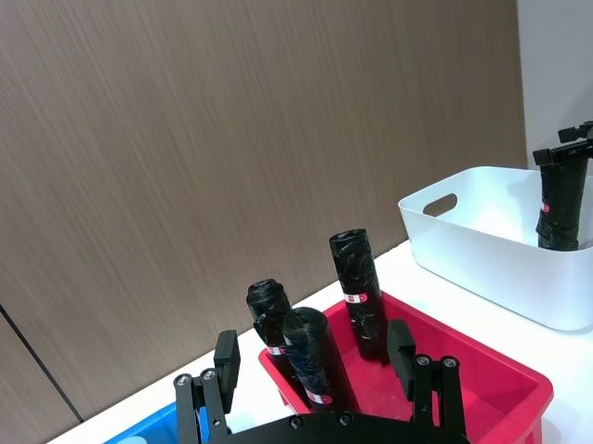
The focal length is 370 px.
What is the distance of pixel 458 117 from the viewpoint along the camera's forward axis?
28.71 inches

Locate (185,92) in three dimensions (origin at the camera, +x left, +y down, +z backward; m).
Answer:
(0.152, -0.177, -0.496)

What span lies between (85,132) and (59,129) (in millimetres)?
28

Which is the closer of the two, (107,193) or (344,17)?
(107,193)

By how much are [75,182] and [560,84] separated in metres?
0.880

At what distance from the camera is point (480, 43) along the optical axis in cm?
71.6

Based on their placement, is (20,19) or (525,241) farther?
(525,241)

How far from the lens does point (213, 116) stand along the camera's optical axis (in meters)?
0.519

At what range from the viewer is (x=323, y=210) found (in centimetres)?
63.1

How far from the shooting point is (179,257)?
53.7 cm

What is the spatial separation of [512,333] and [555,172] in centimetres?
20.2

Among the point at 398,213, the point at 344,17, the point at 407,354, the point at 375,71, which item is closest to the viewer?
the point at 407,354

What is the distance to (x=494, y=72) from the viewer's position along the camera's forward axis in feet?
2.455

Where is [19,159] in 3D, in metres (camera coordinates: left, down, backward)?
(0.328, -0.074, -0.431)

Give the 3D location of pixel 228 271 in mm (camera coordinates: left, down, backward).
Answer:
(107, 77, -575)

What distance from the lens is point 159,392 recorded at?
53.3cm

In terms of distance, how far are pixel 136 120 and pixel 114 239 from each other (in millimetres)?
161

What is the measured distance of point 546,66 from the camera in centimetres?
73.1

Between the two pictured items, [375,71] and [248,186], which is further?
[375,71]

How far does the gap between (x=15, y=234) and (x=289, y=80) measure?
0.420 m

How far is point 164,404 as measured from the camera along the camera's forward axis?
0.510m

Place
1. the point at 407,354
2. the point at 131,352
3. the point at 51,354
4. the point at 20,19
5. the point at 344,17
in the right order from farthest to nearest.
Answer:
1. the point at 344,17
2. the point at 131,352
3. the point at 51,354
4. the point at 20,19
5. the point at 407,354

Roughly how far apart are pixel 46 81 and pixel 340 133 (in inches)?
16.34
